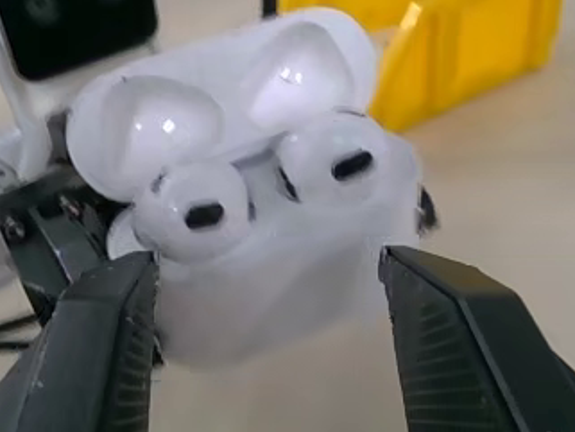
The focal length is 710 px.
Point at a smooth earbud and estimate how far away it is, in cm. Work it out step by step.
Position in the image: (194, 214)
Edge pixels: (133, 213), (251, 213)
Span in the image = 251 - 133 = 118 px
Actual span ≈ 2.1 cm
Distance = focal length · actual span / span in the image = 710 · 2.1 / 118 = 12.6 cm
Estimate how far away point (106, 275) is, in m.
0.09
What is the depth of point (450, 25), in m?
0.41
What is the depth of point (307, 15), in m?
0.13
